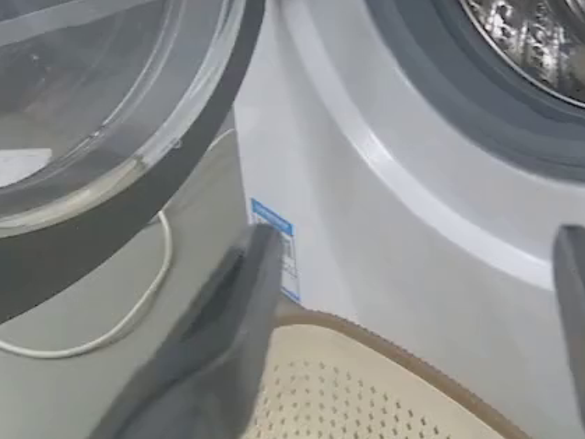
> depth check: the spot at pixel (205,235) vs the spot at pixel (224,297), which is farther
spot at pixel (205,235)
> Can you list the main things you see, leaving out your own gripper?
Washing machine with open door, perforated basket, label, cable
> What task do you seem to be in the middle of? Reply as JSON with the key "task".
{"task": "loading or unloading laundry at a washing machine"}
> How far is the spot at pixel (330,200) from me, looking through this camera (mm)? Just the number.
629
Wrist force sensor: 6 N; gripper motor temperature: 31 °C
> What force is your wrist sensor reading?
6 N
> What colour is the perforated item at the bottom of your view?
Cream or beige
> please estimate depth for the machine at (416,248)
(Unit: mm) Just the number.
558
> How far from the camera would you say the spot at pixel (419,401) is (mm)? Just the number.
544
